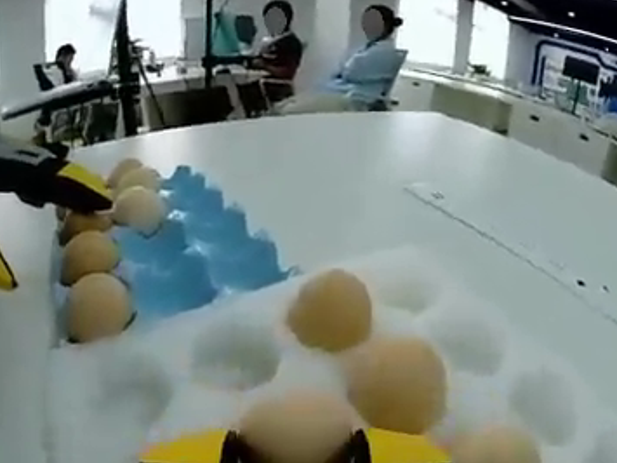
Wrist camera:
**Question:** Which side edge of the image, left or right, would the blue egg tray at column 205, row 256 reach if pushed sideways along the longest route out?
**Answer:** right

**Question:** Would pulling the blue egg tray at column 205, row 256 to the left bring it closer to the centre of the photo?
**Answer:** no

